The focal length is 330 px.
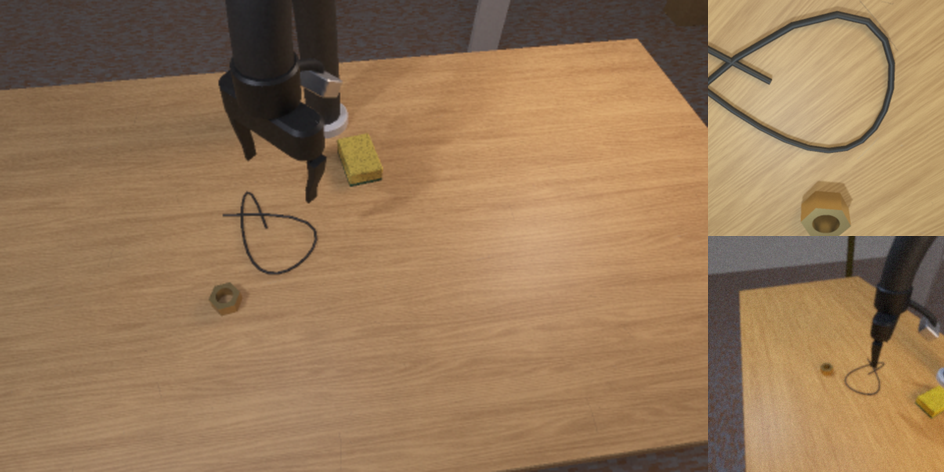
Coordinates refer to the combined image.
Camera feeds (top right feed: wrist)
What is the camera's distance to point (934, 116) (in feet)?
0.845

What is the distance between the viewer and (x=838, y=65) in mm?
231

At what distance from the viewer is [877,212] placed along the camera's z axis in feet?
1.028

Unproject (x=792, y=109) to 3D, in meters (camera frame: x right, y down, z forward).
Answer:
(-0.025, -0.007, 0.248)

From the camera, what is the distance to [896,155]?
27.7 centimetres

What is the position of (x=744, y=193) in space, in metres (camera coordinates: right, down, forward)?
(-0.074, 0.069, 0.294)

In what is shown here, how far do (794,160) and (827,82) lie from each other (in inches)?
3.03

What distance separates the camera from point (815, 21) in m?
0.208

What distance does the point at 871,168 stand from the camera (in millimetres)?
283

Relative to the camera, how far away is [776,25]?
213 millimetres

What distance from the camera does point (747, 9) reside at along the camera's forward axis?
20.7 centimetres

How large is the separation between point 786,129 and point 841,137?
4.5 cm

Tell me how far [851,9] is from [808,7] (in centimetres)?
2.7

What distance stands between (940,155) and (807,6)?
161 mm

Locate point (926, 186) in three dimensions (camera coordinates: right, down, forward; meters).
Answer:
(0.087, 0.060, 0.297)

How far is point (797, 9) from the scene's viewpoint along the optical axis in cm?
20.8
